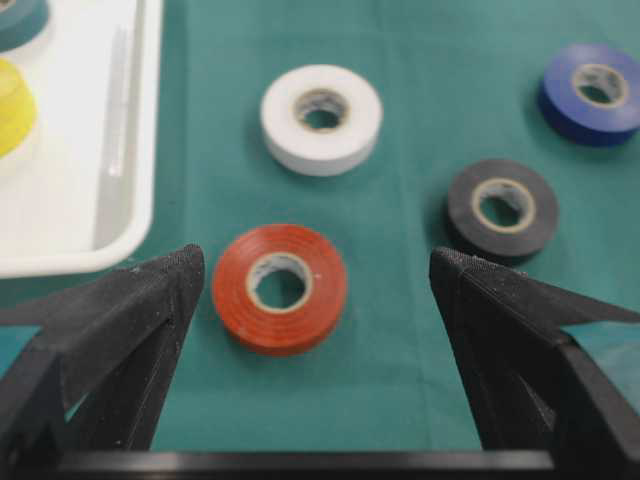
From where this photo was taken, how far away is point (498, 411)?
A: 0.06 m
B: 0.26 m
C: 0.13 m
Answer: C
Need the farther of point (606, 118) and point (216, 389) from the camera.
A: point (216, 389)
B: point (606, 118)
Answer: B
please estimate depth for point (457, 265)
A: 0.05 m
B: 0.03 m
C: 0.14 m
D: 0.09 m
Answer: C
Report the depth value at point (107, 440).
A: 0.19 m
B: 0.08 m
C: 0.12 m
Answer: C
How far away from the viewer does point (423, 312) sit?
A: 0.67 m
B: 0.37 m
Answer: B
